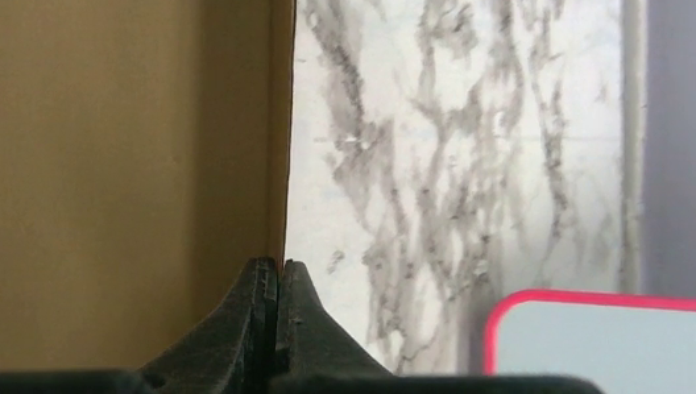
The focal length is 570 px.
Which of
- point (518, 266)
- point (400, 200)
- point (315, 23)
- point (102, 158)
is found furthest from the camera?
point (518, 266)

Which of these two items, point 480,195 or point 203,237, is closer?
point 203,237

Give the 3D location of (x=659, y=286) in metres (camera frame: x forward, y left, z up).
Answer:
(0.441, -0.230, -0.067)

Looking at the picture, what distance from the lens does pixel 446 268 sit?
32.8cm

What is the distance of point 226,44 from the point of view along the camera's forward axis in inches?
7.42

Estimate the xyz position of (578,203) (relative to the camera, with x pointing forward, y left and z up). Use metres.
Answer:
(0.395, -0.153, -0.004)

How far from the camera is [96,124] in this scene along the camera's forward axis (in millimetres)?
185

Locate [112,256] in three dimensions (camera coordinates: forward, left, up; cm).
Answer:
(18.6, 7.9, -2.0)

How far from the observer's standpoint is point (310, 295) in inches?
4.43

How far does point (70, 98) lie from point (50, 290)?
0.211ft

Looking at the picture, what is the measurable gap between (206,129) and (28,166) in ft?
0.195

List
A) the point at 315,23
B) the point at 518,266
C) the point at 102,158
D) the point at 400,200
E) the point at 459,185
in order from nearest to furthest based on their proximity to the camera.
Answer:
the point at 102,158 < the point at 315,23 < the point at 400,200 < the point at 459,185 < the point at 518,266

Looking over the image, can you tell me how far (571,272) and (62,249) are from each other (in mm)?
323

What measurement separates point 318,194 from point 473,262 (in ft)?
0.374

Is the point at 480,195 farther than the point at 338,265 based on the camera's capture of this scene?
Yes

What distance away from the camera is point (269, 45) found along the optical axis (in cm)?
18.6

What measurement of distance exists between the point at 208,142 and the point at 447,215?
17.5 centimetres

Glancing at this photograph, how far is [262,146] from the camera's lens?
184 millimetres

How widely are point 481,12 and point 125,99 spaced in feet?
0.747

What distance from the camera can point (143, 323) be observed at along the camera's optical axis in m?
0.188

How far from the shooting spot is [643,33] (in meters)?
0.437

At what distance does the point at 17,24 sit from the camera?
0.580ft

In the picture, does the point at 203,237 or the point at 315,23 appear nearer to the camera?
the point at 203,237
